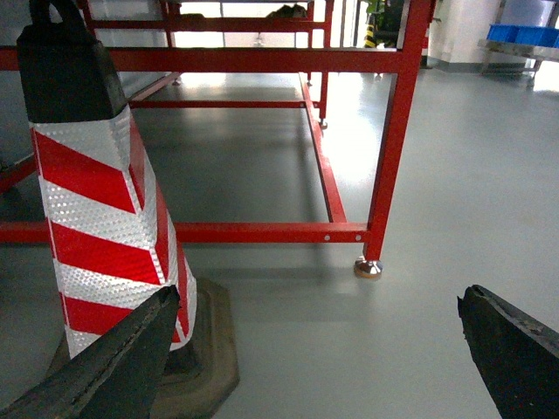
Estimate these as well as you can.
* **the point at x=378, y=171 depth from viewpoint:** 0.83m
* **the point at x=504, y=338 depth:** 0.08m
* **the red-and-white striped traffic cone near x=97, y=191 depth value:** 0.49m
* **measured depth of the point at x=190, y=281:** 0.75m
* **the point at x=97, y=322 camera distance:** 0.58m
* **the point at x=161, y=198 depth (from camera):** 0.62m
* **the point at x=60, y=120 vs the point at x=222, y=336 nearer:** The point at x=60, y=120
